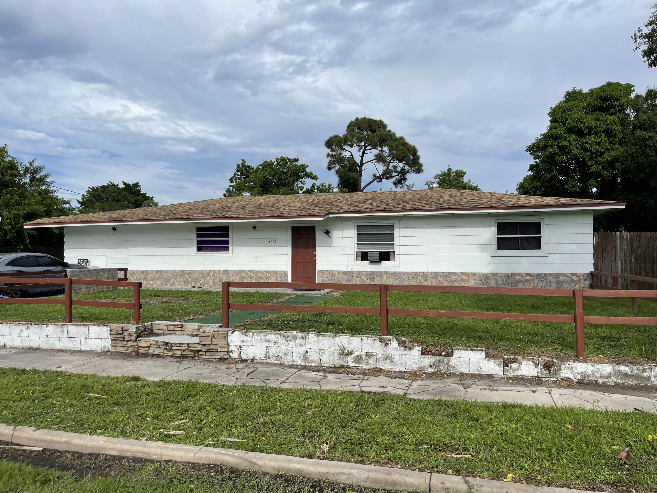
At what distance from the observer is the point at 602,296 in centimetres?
521

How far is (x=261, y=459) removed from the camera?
3115 mm

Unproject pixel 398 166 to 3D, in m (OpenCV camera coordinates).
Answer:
(6.64, -7.67, 38.81)

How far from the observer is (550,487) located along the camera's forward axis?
2.71 m

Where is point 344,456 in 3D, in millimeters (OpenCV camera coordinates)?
(123, 1627, 3146)

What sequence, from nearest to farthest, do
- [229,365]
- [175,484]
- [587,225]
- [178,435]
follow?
[175,484], [178,435], [229,365], [587,225]

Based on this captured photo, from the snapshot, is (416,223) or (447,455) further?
(416,223)

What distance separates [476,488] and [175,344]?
4.89 metres

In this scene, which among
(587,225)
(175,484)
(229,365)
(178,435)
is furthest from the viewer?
(587,225)

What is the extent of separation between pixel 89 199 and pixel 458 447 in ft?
199

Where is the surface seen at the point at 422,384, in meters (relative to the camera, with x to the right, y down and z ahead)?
(1.15, 1.68, 4.94)

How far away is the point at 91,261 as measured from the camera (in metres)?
16.6

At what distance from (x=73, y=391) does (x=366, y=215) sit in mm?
10647

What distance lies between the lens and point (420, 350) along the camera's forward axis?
546cm

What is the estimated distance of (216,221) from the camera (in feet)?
48.9

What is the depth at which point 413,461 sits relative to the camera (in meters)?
3.04

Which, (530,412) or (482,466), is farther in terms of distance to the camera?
(530,412)

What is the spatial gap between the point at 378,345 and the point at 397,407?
1.54 metres

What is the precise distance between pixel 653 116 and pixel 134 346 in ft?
81.2

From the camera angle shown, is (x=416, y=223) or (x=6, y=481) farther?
(x=416, y=223)

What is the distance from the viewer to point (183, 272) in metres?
15.9

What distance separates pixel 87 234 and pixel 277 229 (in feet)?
26.5

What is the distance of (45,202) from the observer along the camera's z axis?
2178 centimetres
